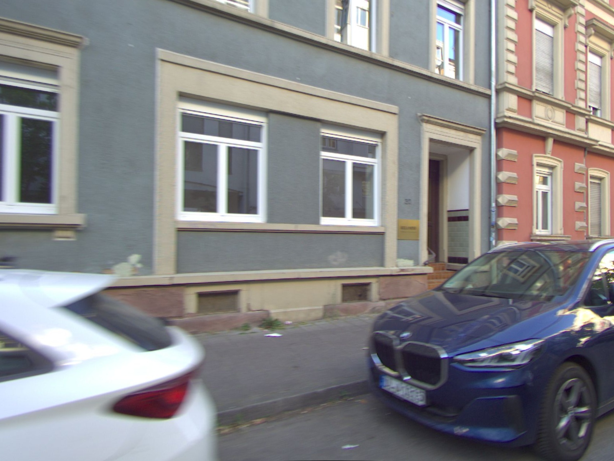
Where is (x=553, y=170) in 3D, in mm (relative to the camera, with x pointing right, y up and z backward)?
(6779, 1576, -9977)

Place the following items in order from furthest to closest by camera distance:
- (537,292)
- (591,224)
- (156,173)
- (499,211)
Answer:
1. (591,224)
2. (499,211)
3. (156,173)
4. (537,292)

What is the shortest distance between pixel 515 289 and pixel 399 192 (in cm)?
442

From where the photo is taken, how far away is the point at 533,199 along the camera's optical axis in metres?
9.85

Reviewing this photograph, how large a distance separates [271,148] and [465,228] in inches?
202

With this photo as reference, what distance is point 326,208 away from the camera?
11.4 metres

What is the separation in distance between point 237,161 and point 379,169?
5420 millimetres

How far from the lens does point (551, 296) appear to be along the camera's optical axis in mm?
2971

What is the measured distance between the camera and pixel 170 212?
5669mm

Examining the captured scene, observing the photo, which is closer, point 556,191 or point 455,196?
point 455,196

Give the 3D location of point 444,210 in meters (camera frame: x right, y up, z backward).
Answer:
(3.47, 0.48, -9.29)

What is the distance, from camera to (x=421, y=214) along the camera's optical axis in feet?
25.8

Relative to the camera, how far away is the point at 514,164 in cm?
912

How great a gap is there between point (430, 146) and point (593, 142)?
225 inches

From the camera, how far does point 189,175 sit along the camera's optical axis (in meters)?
11.0

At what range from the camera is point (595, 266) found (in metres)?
3.23

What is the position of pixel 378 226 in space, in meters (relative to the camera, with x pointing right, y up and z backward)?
(1.41, 0.08, -7.36)

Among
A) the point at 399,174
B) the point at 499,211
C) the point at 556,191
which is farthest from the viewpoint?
the point at 556,191

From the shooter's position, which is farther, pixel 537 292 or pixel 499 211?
pixel 499 211

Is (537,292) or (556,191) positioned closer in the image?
(537,292)

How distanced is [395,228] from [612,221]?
30.4ft

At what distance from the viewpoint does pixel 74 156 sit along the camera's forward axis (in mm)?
5167

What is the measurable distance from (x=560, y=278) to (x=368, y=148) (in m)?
5.20
